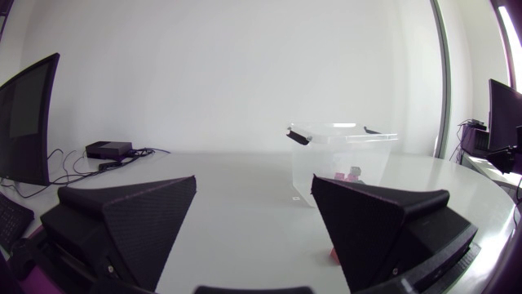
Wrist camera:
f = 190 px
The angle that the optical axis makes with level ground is 16°.
